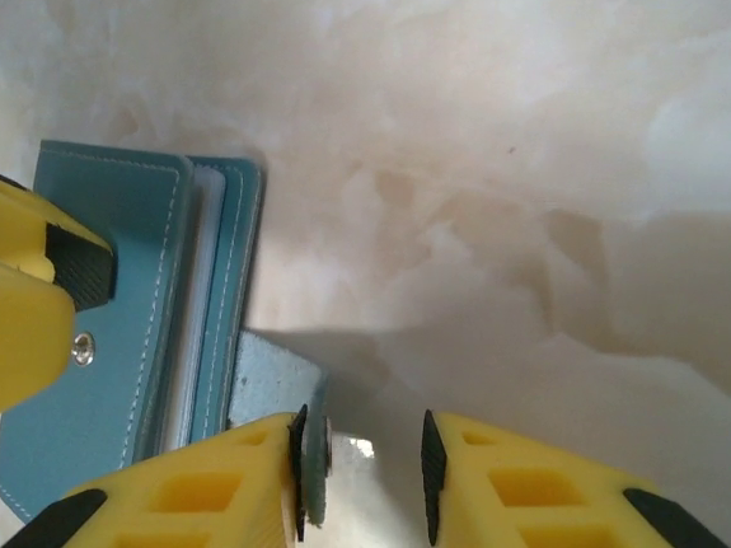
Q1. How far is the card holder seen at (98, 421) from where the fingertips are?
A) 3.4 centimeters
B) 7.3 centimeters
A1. B

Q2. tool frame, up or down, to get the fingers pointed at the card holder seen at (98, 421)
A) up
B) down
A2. B

